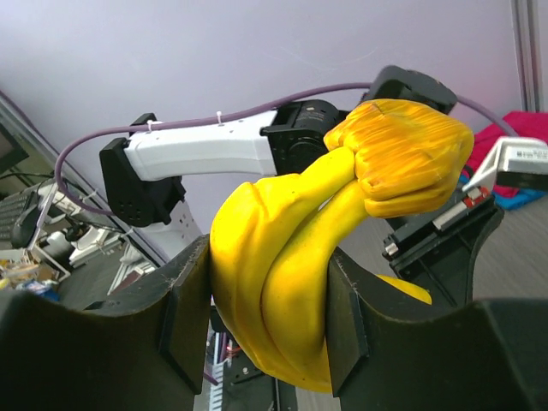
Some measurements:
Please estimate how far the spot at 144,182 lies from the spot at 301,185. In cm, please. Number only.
34.7
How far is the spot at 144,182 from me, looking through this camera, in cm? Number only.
41.5
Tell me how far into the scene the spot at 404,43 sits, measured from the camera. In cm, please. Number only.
68.4
